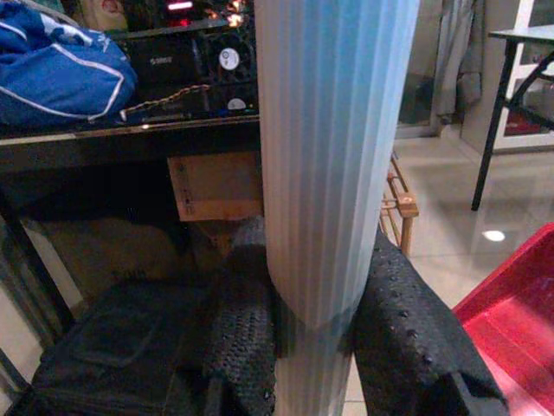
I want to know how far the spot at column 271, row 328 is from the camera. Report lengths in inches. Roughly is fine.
approximately 3 in
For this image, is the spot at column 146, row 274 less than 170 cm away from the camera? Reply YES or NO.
YES
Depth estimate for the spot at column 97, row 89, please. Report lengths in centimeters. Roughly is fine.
approximately 65 cm
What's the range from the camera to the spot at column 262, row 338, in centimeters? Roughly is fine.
approximately 6 cm
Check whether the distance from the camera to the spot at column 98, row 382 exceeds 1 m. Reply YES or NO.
NO
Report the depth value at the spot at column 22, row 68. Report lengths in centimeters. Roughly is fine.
approximately 61 cm
